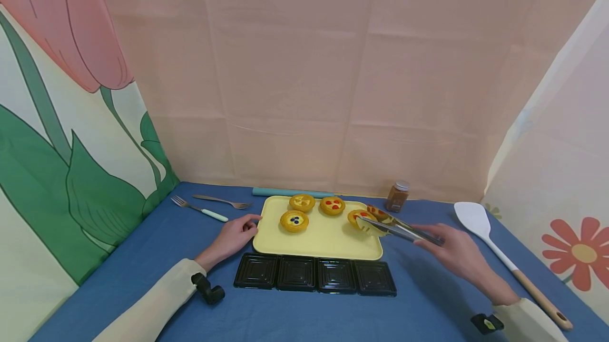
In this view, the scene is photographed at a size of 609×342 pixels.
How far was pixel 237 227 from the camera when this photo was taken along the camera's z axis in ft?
1.67

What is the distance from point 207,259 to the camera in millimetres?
434

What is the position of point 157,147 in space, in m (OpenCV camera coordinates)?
(-0.407, -0.071, 0.608)

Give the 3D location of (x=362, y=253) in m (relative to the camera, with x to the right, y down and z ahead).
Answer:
(0.128, 0.219, 0.535)

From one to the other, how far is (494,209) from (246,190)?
800 millimetres

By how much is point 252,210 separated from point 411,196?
538 mm

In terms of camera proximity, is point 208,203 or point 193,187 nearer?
point 208,203

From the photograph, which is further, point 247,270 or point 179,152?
point 179,152

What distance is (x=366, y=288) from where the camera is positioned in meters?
0.47

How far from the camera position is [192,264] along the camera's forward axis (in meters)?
0.41

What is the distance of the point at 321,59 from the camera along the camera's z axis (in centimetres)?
51.5

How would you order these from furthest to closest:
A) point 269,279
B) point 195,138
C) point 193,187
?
point 193,187, point 195,138, point 269,279

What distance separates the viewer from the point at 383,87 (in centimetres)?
54.4

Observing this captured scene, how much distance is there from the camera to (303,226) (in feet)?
1.88

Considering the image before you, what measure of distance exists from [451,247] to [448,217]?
1.170 ft

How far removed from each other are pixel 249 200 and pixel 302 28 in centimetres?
50.7

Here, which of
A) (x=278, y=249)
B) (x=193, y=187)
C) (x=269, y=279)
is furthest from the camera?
(x=193, y=187)

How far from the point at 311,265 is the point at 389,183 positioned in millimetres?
402

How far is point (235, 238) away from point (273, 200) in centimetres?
19.9

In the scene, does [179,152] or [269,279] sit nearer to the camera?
[269,279]

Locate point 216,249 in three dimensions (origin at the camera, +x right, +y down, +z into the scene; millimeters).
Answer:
(-183, 174, 452)

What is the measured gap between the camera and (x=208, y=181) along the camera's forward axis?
0.73 meters

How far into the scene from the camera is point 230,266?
0.48m
